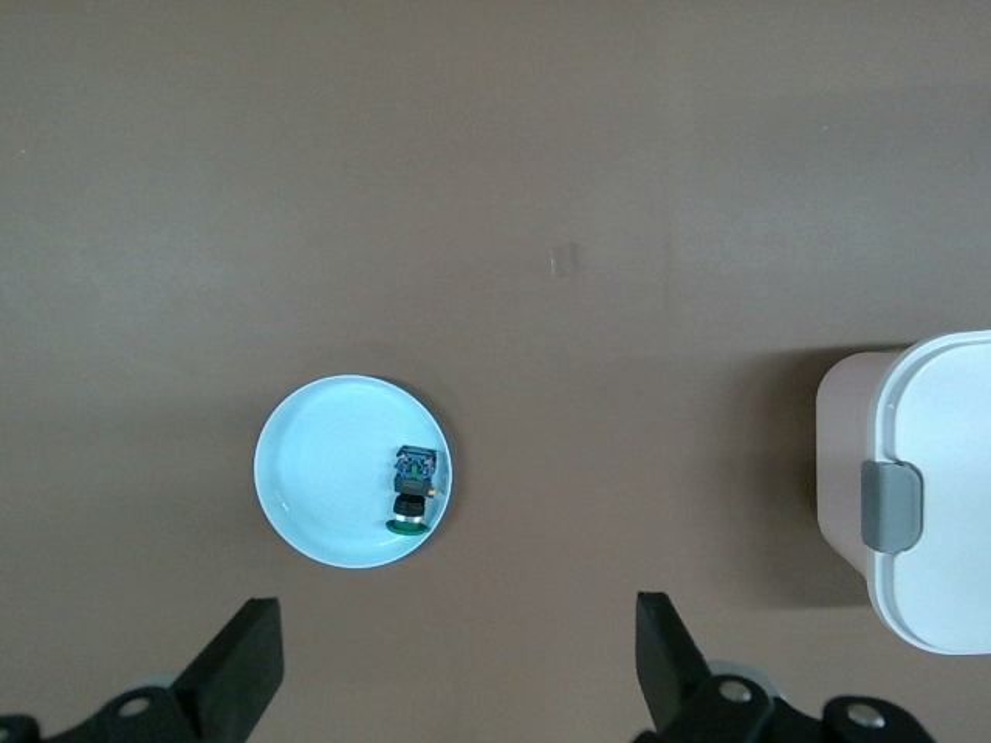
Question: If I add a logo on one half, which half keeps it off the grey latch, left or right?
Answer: left

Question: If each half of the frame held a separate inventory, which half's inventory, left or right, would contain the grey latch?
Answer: right

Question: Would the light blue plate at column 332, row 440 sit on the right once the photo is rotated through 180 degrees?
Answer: yes

